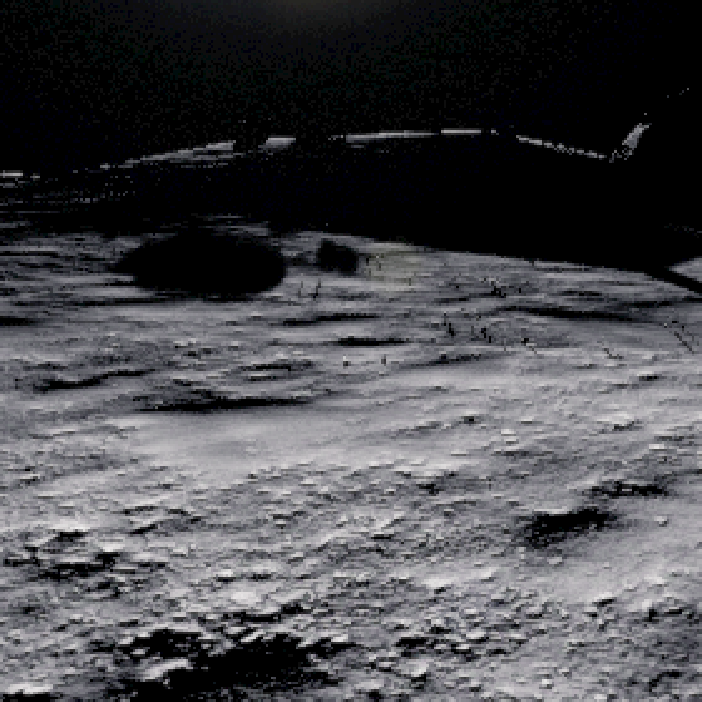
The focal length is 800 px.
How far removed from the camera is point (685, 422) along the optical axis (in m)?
3.81

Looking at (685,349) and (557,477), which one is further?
(685,349)

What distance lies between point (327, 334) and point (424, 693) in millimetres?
5288

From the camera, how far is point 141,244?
12.5 meters

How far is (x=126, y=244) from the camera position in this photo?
41.2 ft

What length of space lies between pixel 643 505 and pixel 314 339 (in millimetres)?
4341

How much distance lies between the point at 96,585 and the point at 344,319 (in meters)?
5.12

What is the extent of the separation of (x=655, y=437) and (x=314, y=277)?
22.4ft

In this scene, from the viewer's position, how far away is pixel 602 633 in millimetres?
2089

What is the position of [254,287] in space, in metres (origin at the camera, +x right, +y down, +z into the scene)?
(-1.05, -0.70, 9.45)

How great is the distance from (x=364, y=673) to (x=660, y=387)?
3114 millimetres

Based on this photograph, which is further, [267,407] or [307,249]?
[307,249]

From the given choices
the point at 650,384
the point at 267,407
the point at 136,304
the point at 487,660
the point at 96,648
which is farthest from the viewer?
the point at 136,304

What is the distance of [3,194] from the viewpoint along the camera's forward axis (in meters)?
19.0

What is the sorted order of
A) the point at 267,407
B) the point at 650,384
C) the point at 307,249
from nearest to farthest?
the point at 650,384, the point at 267,407, the point at 307,249

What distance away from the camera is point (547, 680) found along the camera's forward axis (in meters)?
1.91

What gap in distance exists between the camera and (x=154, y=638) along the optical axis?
7.69 feet

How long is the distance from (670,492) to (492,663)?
1.33m

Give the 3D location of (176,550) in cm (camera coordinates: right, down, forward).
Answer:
(-62, 73, 294)

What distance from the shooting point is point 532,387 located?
190 inches

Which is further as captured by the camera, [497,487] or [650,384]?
[650,384]

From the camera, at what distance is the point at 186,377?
234 inches

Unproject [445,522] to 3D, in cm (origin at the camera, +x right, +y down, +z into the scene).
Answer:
(36, 65, 293)
